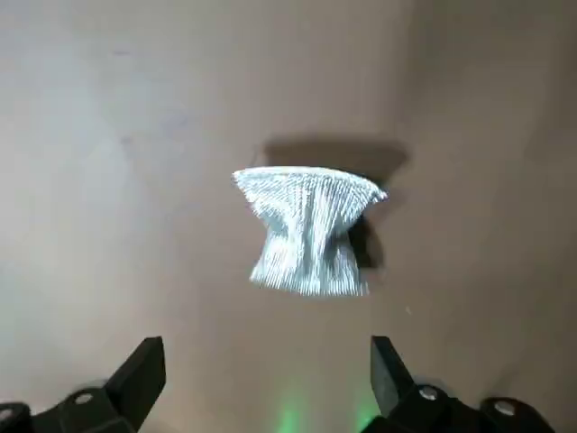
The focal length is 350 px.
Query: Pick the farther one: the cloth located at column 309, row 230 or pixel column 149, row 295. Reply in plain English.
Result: Pixel column 149, row 295 is deeper.
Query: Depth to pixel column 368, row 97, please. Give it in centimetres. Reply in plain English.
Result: Around 22.2 centimeters.
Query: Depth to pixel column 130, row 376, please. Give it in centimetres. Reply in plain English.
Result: Estimated at 11.2 centimeters.
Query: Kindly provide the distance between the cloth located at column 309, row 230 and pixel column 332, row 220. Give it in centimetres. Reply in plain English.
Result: ~1.9 centimeters
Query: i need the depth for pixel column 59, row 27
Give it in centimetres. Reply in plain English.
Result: 21.5 centimeters from the camera.
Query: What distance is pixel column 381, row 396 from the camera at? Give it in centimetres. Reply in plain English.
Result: Its depth is about 11.9 centimeters.
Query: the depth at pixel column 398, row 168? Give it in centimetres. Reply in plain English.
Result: Its depth is about 24.9 centimeters.
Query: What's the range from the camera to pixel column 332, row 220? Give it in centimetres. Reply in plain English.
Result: About 24.1 centimeters from the camera.
